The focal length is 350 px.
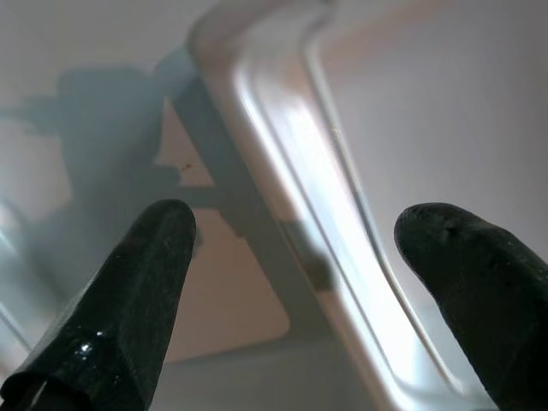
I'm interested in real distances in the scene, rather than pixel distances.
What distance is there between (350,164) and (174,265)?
8.5cm

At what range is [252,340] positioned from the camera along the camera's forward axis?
0.568 feet

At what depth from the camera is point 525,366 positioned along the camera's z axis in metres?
0.06

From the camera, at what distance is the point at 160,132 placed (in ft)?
0.51

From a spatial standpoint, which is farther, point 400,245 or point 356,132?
point 356,132

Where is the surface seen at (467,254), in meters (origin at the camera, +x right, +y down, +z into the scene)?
(0.041, 0.011, 0.073)

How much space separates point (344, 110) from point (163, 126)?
7.9 cm

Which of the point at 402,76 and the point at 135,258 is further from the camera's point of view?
the point at 402,76

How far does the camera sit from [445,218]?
0.08 metres

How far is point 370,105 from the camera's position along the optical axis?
0.435 feet

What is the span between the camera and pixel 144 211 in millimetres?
89

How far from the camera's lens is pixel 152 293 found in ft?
0.22

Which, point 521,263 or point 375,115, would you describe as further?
point 375,115

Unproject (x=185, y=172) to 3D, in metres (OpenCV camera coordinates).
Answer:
(-0.041, -0.013, 0.157)

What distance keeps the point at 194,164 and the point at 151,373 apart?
0.10 m

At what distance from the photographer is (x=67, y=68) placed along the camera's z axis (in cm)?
15.4

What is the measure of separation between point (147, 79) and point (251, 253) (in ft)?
0.29

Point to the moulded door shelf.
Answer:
(283,171)
